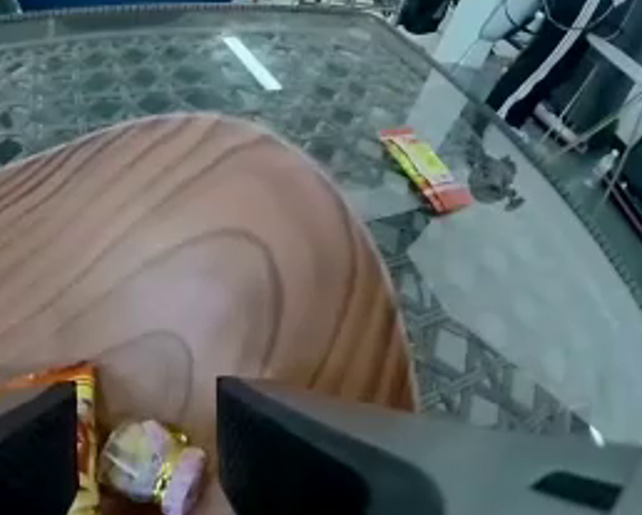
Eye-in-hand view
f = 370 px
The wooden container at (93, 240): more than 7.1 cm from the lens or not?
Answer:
Yes.
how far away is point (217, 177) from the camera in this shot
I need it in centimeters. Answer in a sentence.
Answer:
The depth is 11.8 cm.
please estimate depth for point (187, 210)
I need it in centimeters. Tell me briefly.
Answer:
About 11.8 cm from the camera.
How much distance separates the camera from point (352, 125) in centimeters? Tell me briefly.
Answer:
Looks like 34.5 cm.
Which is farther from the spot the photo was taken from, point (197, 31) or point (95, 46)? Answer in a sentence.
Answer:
Point (197, 31) is further away.
